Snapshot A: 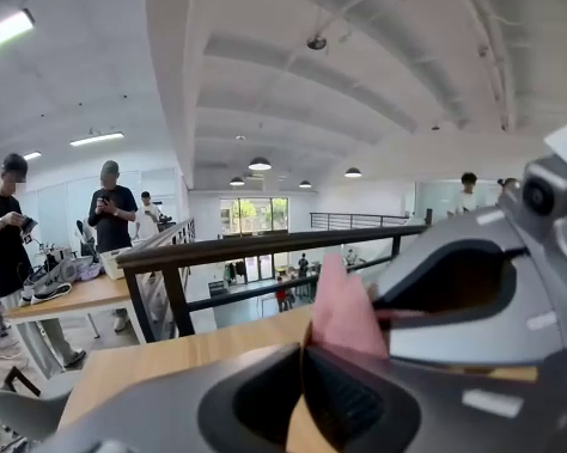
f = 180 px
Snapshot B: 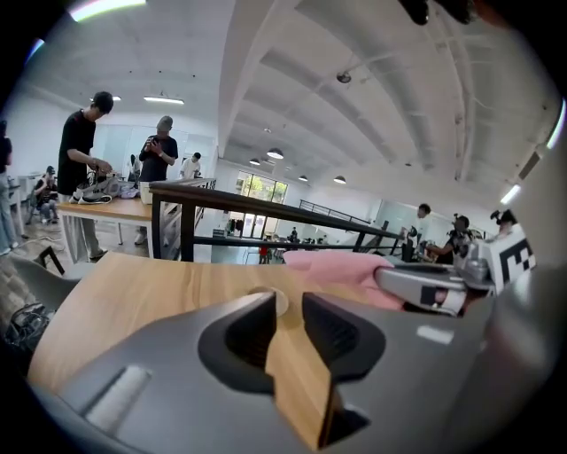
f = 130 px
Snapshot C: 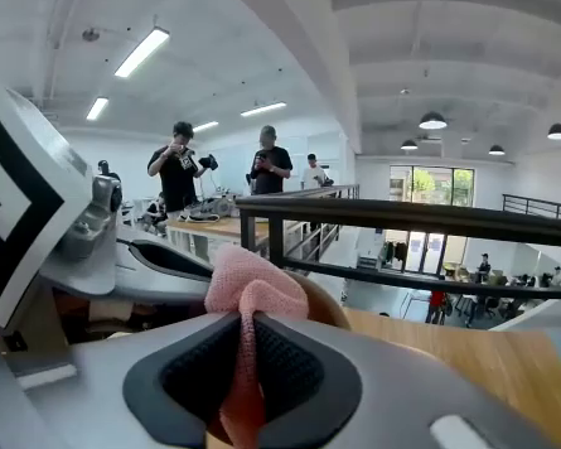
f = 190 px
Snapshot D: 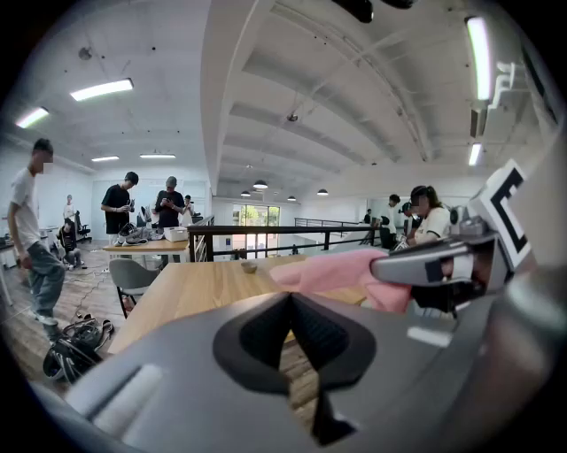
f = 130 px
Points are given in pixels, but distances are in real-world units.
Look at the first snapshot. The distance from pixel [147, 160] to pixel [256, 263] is 240 in.
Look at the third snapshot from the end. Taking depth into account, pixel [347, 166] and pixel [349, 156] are 42 in apart.
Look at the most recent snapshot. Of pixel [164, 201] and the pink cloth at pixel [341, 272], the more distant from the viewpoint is pixel [164, 201].
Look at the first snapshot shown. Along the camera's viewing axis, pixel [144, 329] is 21 in out.
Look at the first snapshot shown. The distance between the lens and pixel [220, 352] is 17 in.
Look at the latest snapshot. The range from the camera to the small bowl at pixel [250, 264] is 36 in.
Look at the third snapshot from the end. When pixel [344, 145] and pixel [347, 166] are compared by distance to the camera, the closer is pixel [344, 145].
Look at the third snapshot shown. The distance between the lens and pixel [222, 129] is 236 in.
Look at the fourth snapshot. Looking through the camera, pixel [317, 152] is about 205 in away.
